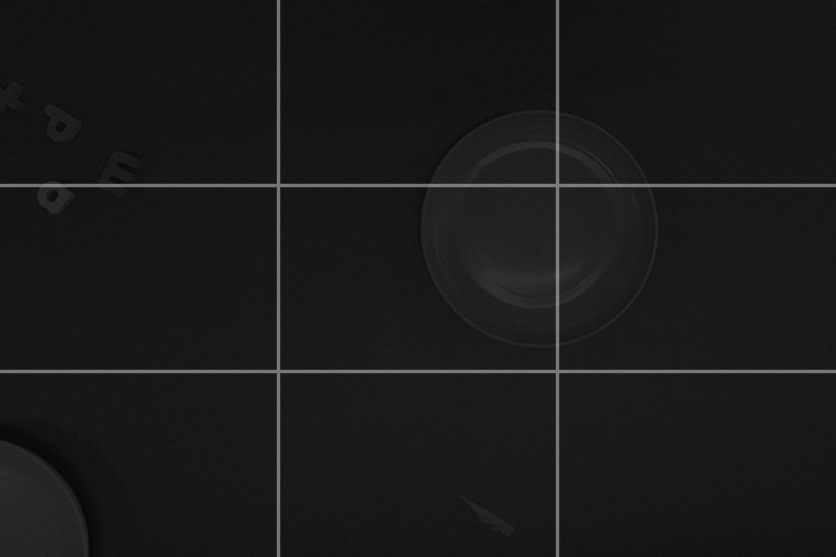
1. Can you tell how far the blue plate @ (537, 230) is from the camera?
I'd estimate 22.6 inches.
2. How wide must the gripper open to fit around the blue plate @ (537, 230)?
Approximately 7.9 inches.
